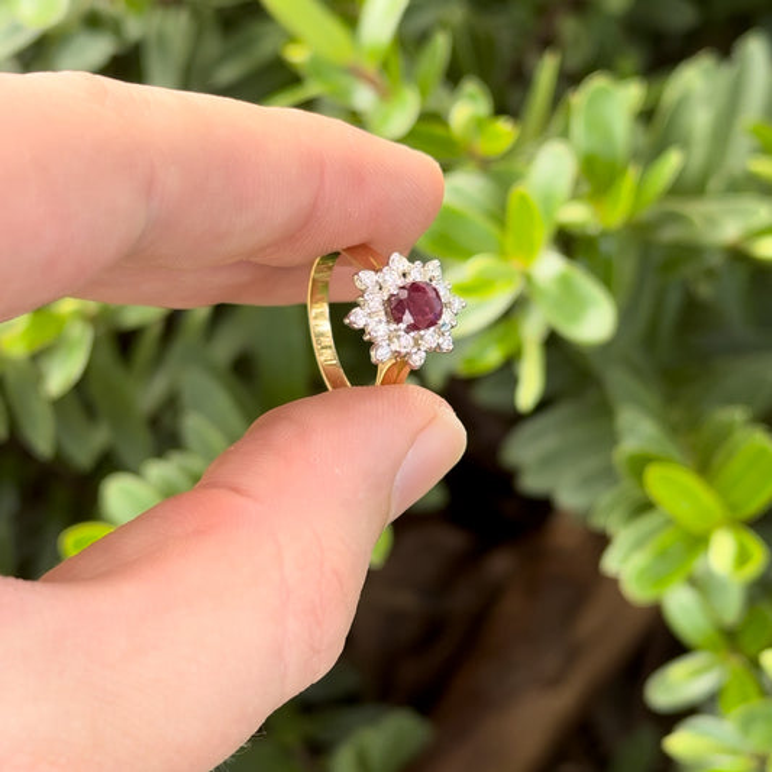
Seen from the camera, the ring lies at a depth of 198 millimeters.
In camera coordinates, the red gemstone at (x=416, y=306) has a depth of 199 millimeters.
The gold metal band at (x=325, y=326) lies at roughly 198 millimeters from the camera.
